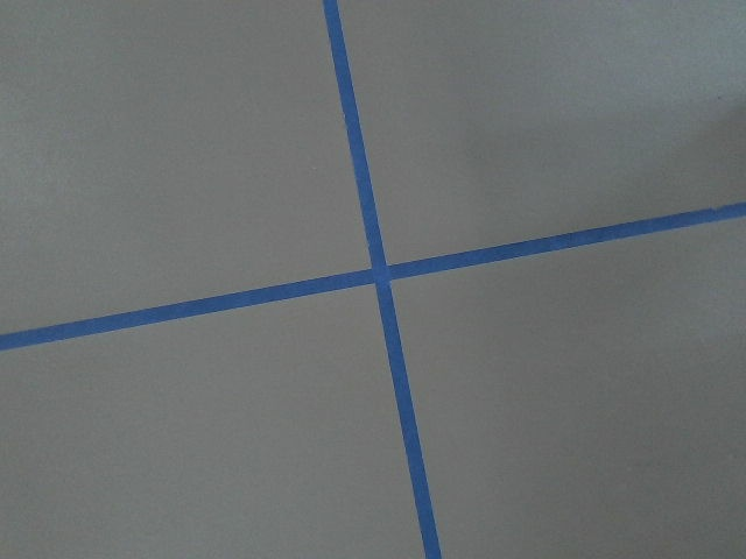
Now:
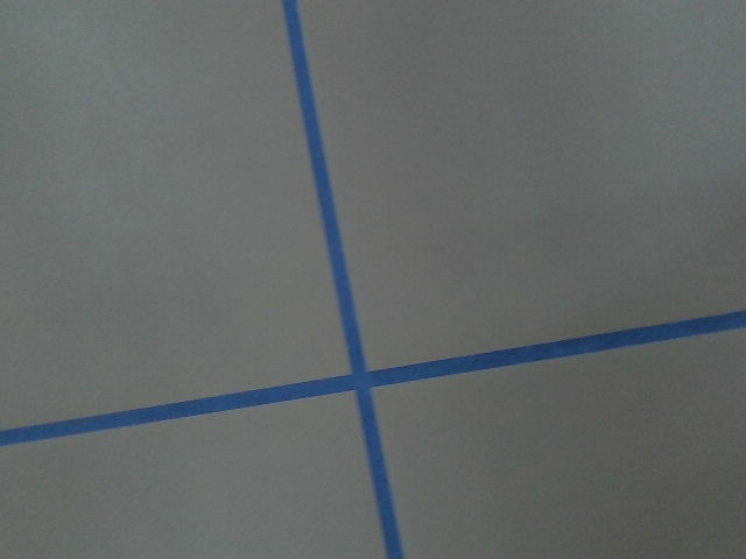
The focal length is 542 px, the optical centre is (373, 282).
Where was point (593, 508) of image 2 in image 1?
[532, 428]
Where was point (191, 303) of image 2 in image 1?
[138, 243]
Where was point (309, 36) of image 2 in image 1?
out of view
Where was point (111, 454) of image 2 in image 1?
[47, 402]
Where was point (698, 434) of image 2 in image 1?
[619, 358]
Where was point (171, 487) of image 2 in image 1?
[116, 432]
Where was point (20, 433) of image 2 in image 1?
out of view
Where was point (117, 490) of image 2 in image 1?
[53, 440]
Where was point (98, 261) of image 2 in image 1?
[33, 199]
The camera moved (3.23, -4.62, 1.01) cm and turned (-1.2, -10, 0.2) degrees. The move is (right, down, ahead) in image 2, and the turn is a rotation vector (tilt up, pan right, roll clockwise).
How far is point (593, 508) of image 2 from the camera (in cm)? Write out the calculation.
Same point in image 1: (532, 428)
Lens distortion: small
Without the rotation = (532, 428) rotated by (1.2, 10, -0.2) degrees = (641, 425)
Shift in y = 425 - 508 = -83 px
Pixels from centre = 425 - 282 = 143 px
Depth = (focal length × move down - pixels from centre × move ahead) / shift = (542 × (-4.62) - 143 × 1.01) / (-83) = (-2504.04 - 144.43) / (-83) = -2648.47 / (-83) = 31.9 cm
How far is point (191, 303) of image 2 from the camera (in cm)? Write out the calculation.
Same point in image 1: (138, 243)
Lens distortion: small
Without the rotation = (138, 243) rotated by (1.2, 10, -0.2) degrees = (243, 235)
Shift in y = 235 - 303 = -68 px
Pixels from centre = 235 - 282 = -47 px
Depth = (focal length × move down - pixels from centre × move ahead) / shift = (542 × (-4.62) - (-47) × 1.01) / (-68) = (-2504.04 - (-47.47)) / (-68) = -2456.57 / (-68) = 36.1 cm
